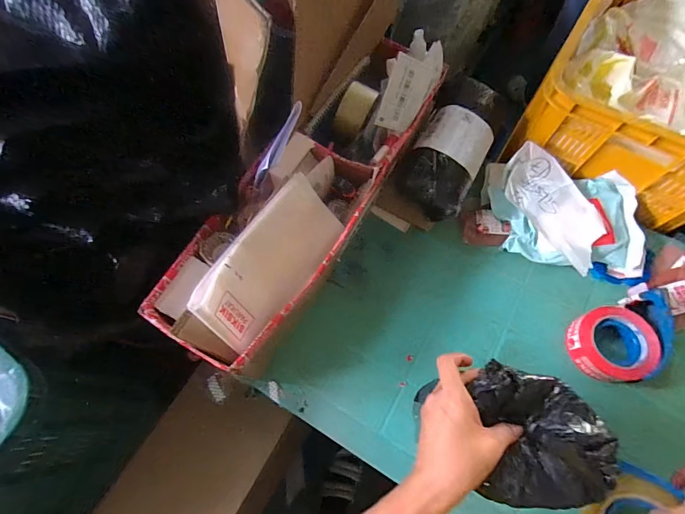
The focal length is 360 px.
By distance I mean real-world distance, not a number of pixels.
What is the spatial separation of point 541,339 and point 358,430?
339mm

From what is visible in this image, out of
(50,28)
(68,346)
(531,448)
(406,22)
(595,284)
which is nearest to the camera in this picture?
(531,448)

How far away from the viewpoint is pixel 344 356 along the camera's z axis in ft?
1.943

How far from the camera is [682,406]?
0.551m

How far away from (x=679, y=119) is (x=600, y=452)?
612 mm

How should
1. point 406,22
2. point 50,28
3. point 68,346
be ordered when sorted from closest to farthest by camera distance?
point 68,346, point 50,28, point 406,22

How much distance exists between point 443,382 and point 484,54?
1382mm

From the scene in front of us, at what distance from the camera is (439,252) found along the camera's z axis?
66.4 centimetres

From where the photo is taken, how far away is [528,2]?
1.455 metres

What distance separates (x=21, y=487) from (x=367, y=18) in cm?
82.0

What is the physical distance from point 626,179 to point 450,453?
1.907 feet

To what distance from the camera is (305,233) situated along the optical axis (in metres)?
0.519

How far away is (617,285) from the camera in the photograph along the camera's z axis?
0.620 metres

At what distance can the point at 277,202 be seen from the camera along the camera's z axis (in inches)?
18.89

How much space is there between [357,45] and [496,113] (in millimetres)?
1340

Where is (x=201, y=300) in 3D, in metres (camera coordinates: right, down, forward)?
(-0.163, 0.050, 0.412)

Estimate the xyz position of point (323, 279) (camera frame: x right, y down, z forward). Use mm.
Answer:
(-34, 40, 630)

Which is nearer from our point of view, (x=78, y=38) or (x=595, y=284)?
(x=78, y=38)

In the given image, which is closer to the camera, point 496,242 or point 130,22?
point 130,22

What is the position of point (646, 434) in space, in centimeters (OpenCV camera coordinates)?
(46.9, 27.3, 54.9)

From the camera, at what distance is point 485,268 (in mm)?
649

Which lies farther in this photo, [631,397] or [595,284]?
[595,284]

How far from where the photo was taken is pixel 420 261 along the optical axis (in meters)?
0.661
